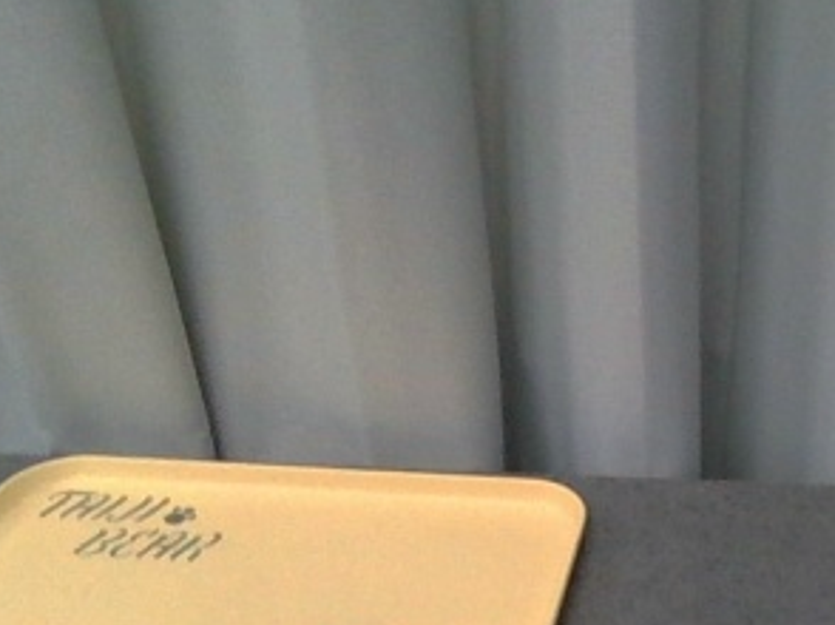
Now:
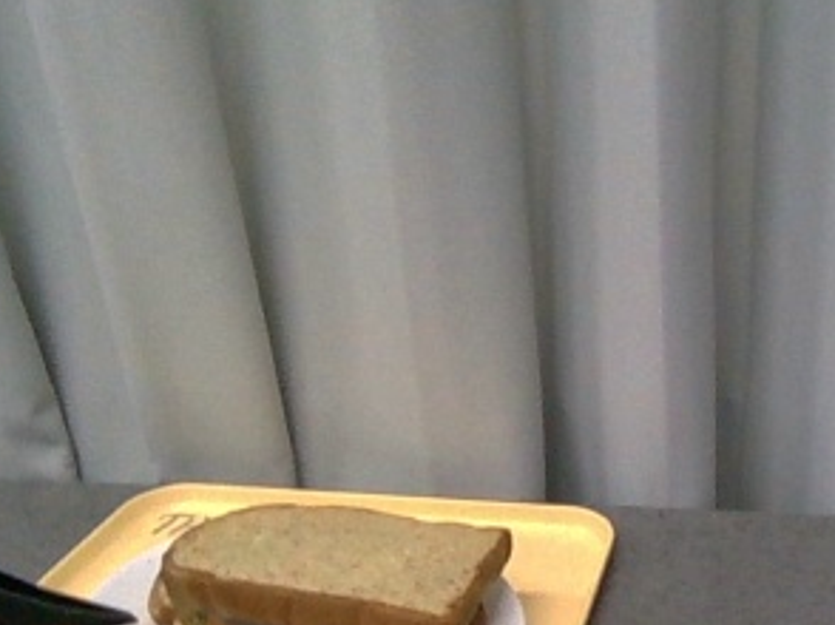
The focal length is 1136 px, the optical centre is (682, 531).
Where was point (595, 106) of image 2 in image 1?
[556, 0]
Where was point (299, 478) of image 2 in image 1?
[217, 447]
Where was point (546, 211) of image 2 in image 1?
[500, 131]
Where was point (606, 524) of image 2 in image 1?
[576, 499]
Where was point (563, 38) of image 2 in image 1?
out of view
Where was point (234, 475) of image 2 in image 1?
[138, 445]
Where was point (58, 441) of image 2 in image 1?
out of view
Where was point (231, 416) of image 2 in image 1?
[132, 377]
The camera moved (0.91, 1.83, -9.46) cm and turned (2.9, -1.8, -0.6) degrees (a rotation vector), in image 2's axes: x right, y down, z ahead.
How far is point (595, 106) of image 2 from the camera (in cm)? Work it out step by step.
In image 1: (556, 0)
Lens distortion: small
Corrected for the turn = (556, 0) rotated by (-2.9, 1.8, 0.6) degrees = (600, 69)
Shift in y = 69 − 106 = -37 px
Pixels from centre = 69 − 531 = -462 px
Depth = (focal length × move down − pixels from centre × move ahead) / shift = (1136 × 1.83 − (-462) × (-9.46)) / (-37) = (2078.88 − 4370.52) / (-37) = -2291.64 / (-37) = 61.9 cm
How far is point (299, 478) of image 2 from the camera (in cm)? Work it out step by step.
In image 1: (217, 447)
Lens distortion: small
Corrected for the turn = (217, 447) rotated by (-2.9, 1.8, 0.6) degrees = (260, 501)
Shift in x = 260 − 299 = -39 px
Pixels from centre = 260 − 682 = -422 px
Depth = (focal length × move right − pixels from centre × move ahead) / shift = (1136 × 0.91 − (-422) × (-9.46)) / (-39) = (1033.76 − 3992.12) / (-39) = -2958.36 / (-39) = 75.9 cm
